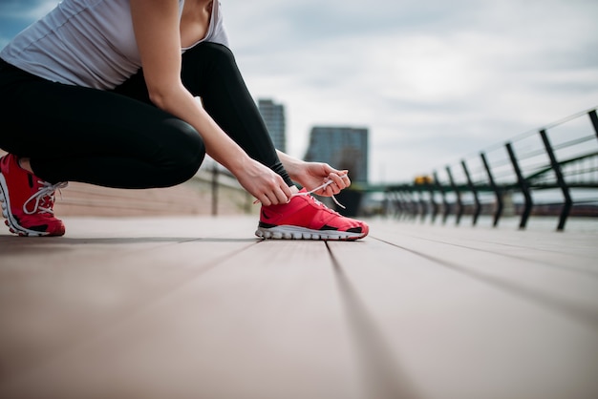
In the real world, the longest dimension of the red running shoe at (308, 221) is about 0.9 ft.
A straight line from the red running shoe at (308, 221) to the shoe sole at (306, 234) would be 0.1 ft long.
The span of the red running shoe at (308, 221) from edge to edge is 0.4 ft.
